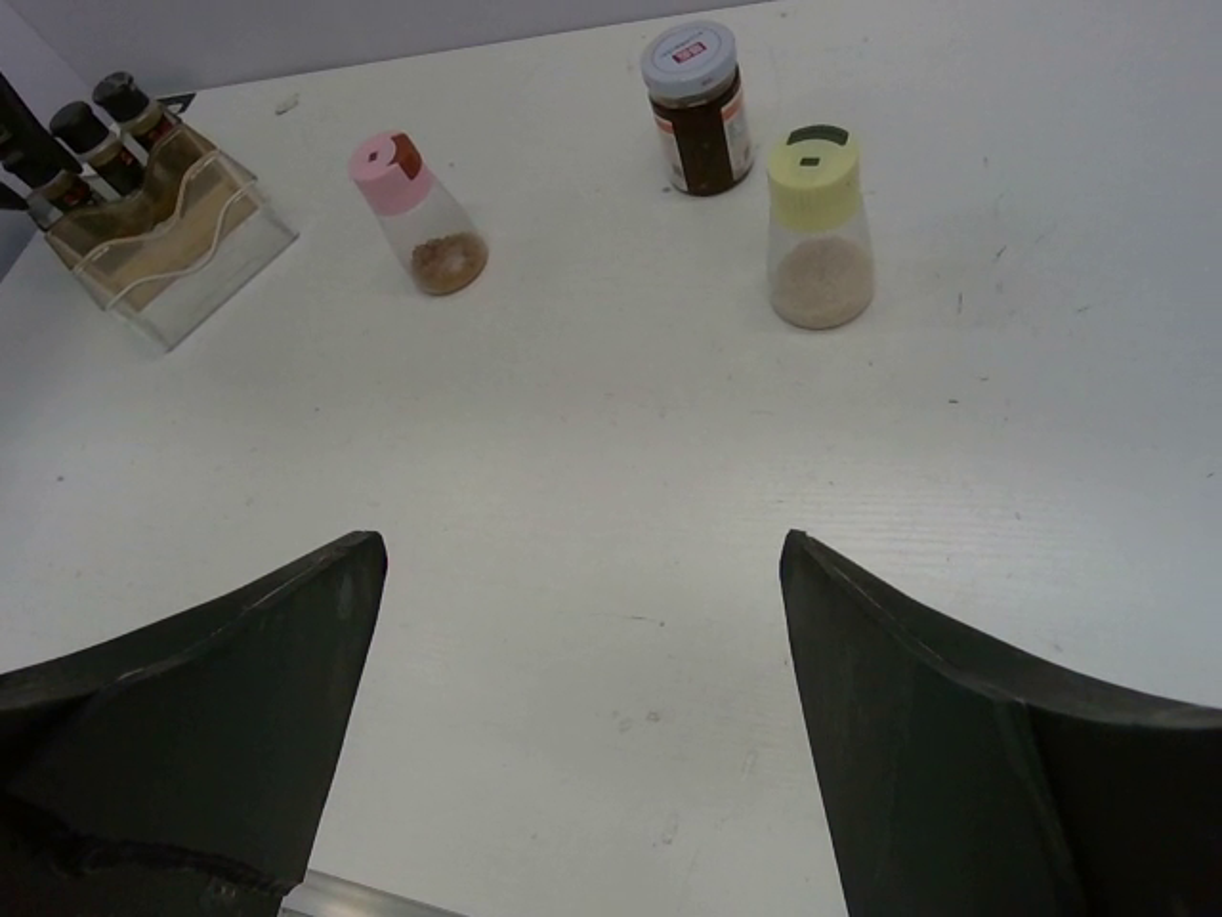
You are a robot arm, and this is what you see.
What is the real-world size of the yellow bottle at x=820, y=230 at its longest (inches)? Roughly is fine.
5

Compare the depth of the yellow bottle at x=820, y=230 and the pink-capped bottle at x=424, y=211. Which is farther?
pink-capped bottle

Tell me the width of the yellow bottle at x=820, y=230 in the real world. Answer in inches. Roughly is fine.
2

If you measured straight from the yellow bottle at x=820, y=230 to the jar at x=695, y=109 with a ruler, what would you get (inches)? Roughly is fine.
6

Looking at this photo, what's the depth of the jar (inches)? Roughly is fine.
19

